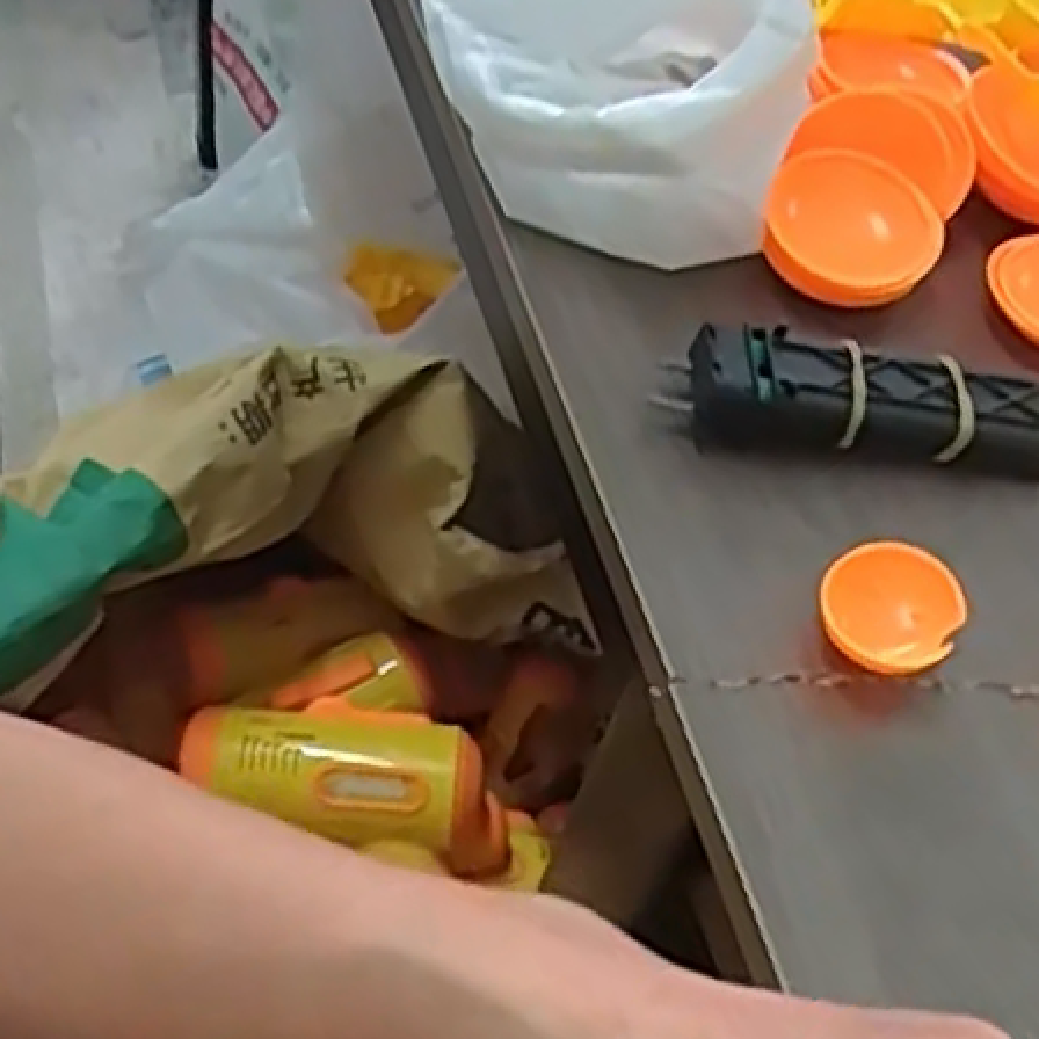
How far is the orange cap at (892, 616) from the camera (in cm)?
36.9
